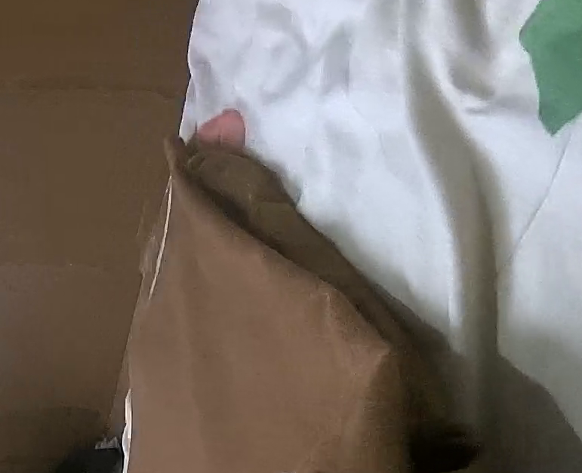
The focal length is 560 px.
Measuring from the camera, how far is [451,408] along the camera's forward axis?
143 mm

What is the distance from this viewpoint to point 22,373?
0.672 meters

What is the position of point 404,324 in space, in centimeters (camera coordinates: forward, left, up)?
(16.8, -3.5, -2.6)

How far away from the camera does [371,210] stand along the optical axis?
0.195m

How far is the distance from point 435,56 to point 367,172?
5.0cm

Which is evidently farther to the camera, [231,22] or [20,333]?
[20,333]

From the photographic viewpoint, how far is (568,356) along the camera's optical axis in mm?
121

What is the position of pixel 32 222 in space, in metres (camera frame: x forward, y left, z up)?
(0.515, 0.254, 0.024)

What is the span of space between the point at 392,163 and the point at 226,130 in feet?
0.541

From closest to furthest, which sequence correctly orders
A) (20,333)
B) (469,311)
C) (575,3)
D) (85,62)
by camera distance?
1. (575,3)
2. (469,311)
3. (85,62)
4. (20,333)

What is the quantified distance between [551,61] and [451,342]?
8.4 cm

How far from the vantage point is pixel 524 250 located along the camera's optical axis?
13.8cm

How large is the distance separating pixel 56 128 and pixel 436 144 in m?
0.384

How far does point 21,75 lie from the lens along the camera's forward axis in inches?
15.86

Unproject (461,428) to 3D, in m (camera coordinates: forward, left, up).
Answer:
(0.136, -0.045, -0.050)

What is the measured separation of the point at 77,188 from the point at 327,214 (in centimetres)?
35.8

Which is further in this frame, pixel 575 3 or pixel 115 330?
pixel 115 330

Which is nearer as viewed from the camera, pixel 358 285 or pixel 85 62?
pixel 358 285

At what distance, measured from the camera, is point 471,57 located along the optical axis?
0.504 ft

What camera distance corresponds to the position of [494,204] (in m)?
0.148

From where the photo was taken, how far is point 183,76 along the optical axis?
1.491 feet

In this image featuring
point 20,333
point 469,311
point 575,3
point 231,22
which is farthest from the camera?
point 20,333

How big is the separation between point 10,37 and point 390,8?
31.9 cm
